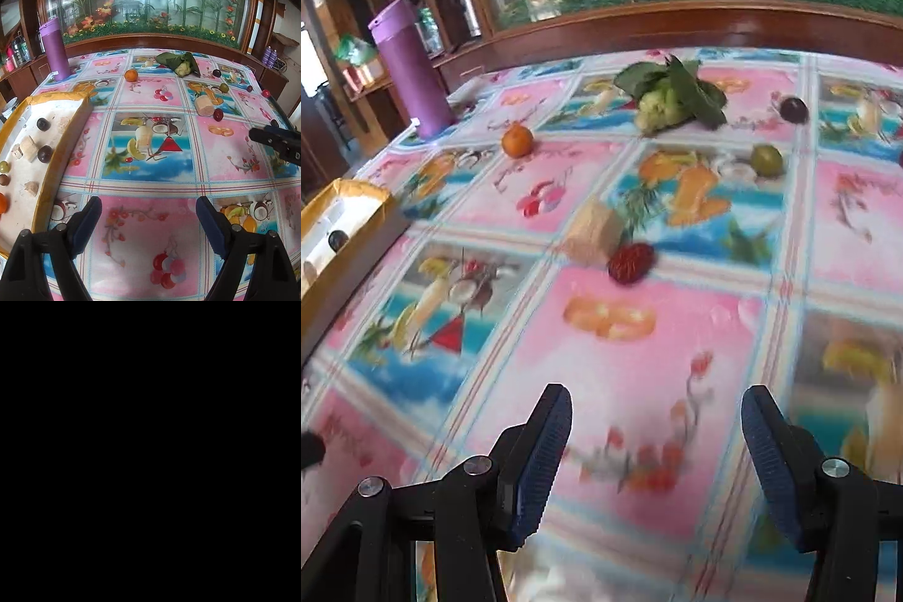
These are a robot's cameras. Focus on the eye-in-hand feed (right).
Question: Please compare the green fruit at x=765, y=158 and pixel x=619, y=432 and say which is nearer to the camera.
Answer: pixel x=619, y=432

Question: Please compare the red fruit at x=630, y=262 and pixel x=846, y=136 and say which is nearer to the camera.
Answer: the red fruit at x=630, y=262

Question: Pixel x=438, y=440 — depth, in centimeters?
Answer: 18.6 centimeters

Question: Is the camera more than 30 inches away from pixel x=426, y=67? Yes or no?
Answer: no

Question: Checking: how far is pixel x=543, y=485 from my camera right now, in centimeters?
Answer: 8.5 centimeters

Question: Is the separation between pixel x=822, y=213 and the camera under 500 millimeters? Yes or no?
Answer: yes

